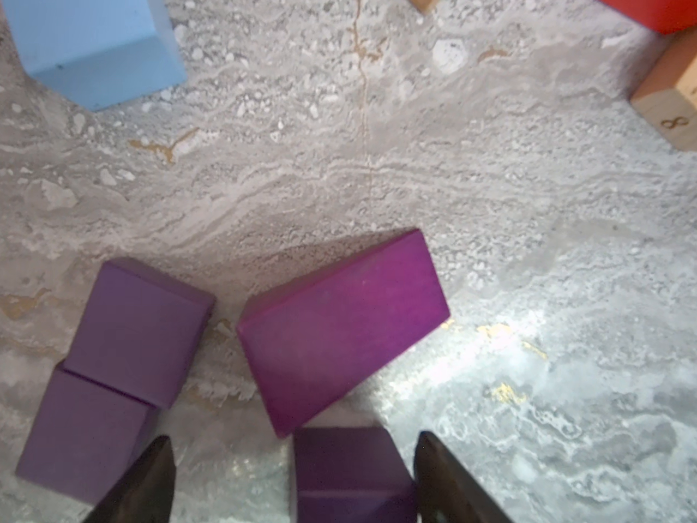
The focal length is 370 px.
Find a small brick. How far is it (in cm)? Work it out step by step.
Pixel: (348, 487)
Endpoints: (292, 502), (417, 500)
Apparent span = √((417 − 292)² + (502 − 500)²) = 125 px
True span ≈ 3.0 cm
Depth = focal length × true span / apparent span = 370 × 3.0 / 125 = 8.9 cm
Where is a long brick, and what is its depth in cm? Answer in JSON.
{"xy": [342, 330], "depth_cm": 9.8}
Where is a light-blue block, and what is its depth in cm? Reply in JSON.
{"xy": [82, 5], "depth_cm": 7.9}
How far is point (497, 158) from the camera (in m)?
0.116
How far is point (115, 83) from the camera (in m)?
0.095
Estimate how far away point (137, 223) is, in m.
0.111
